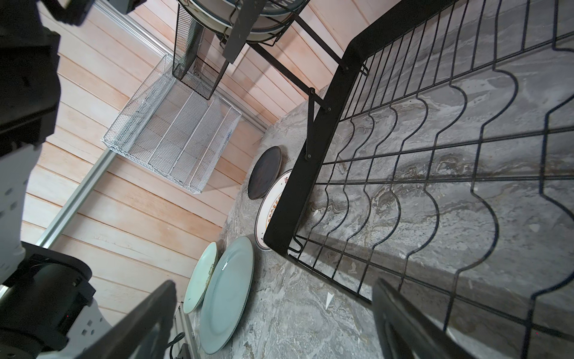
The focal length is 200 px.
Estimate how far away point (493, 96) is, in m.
0.207
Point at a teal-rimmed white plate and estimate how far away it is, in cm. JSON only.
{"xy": [204, 268], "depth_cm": 65.5}
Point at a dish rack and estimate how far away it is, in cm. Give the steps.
Pixel: (170, 130)
Opposite edges: (149, 168), (200, 95)
Size in pixels = √((200 − 149)² + (168 − 95)²) = 89 px
Physical size ≈ 28.4 cm
Distance from the camera = focal length × physical size / size in pixels = 200 × 28.4 / 89 = 63.8 cm
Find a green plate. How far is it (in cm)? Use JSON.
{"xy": [230, 283], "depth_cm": 47.7}
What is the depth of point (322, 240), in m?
0.310
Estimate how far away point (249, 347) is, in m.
0.330
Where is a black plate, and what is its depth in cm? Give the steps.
Pixel: (268, 166)
Opposite edges: (250, 198), (279, 147)
Size in pixels = √((279 − 250)² + (198 − 147)²) = 59 px
Physical size ≈ 17.1 cm
Distance from the camera = focal length × physical size / size in pixels = 200 × 17.1 / 59 = 58.0 cm
